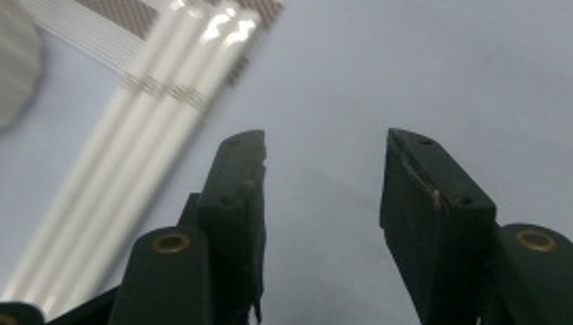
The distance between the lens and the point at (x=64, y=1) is 16.0 centimetres.
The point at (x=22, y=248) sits 15.0 centimetres from the camera.
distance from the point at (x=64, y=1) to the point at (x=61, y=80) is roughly 3.0 centimetres
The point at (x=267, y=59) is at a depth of 15.1 centimetres.
